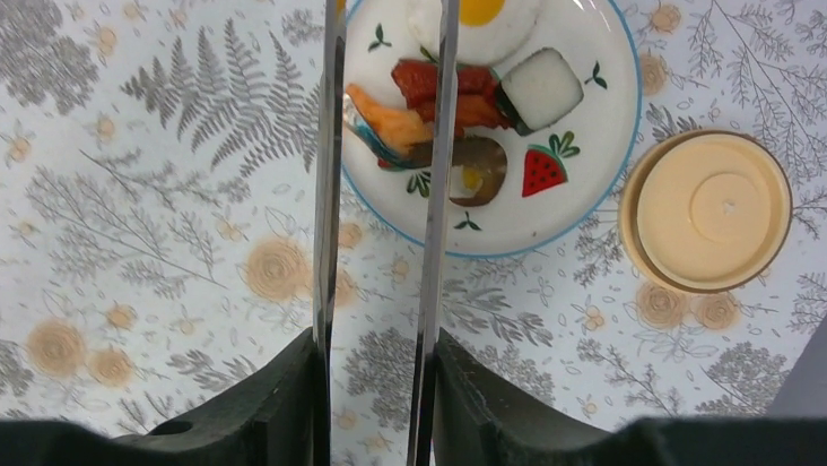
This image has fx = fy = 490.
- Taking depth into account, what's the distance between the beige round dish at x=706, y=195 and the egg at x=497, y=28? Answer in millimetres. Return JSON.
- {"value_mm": 182}
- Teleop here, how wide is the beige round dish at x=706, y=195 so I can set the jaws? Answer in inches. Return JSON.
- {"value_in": 4.5}
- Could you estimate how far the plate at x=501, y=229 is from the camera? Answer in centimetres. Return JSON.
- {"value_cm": 33.5}
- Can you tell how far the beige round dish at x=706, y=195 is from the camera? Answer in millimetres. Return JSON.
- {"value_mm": 332}
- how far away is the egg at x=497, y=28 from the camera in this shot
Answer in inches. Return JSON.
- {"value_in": 12.4}
